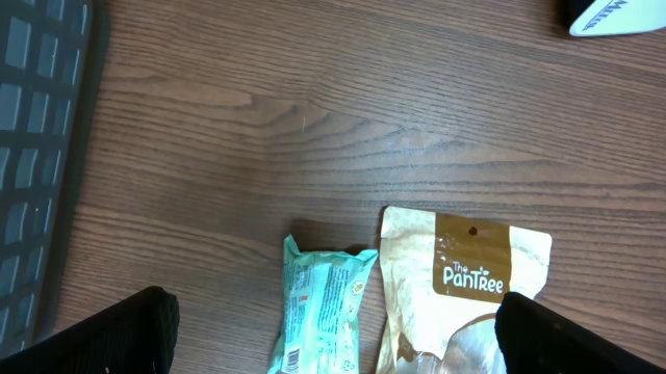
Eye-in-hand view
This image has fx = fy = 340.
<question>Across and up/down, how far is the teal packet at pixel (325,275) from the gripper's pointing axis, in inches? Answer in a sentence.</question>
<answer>To line the gripper up with the teal packet at pixel (325,275) in its own frame, it should move 0.3 in left and 4.2 in down.</answer>
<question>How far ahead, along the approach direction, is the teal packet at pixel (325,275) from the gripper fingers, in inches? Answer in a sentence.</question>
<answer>Ignoring sideways offset, the teal packet at pixel (325,275) is ahead of the fingertips along the tool axis by 5.5 in.</answer>
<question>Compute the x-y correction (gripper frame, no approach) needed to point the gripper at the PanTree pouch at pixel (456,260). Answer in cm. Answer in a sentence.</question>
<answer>To line the gripper up with the PanTree pouch at pixel (456,260) in its own frame, it should move 10.0 cm right and 10.1 cm down.</answer>
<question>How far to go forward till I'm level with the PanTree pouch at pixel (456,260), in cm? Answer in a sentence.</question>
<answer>Depth-wise, along the approach, the PanTree pouch at pixel (456,260) lies in front of the fingers by 15.0 cm.</answer>
